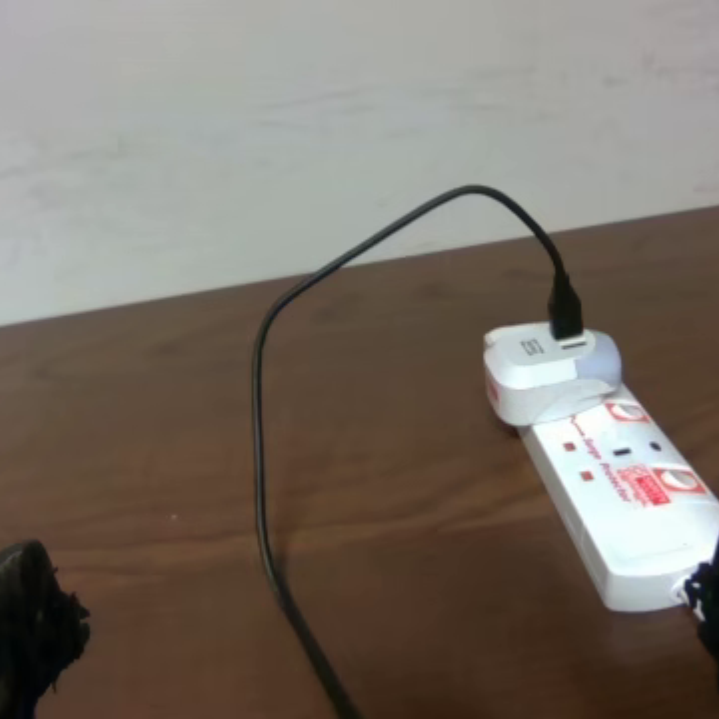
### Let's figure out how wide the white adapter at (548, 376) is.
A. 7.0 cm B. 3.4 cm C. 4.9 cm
A. 7.0 cm

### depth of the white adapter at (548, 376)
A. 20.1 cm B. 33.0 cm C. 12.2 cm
B. 33.0 cm

